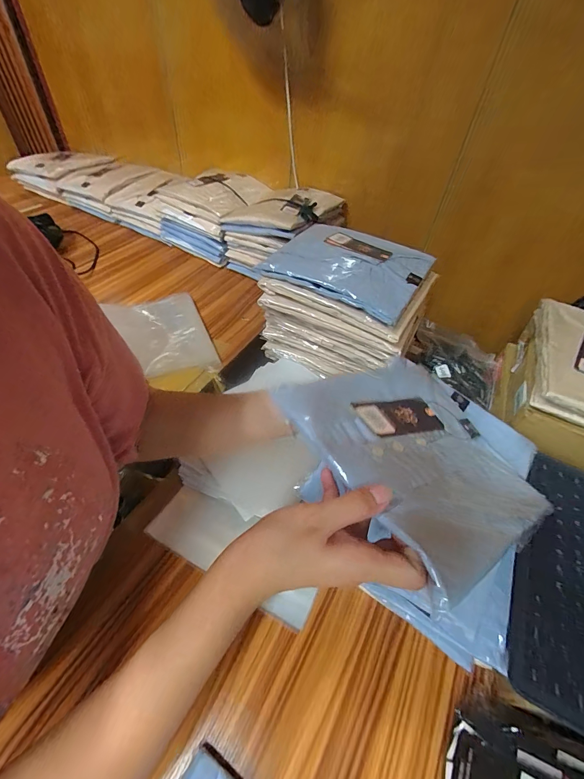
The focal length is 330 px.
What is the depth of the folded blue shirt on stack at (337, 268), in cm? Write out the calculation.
Opposite edges: (279, 248), (410, 302)
Actual span ~ 24.5 cm
Span in pixels = sqrt((410 - 279)**2 + (302 - 248)**2) = 142 px
Depth = focal length * actual span / span in pixels = 330 * 24.5 / 142 = 56.9 cm
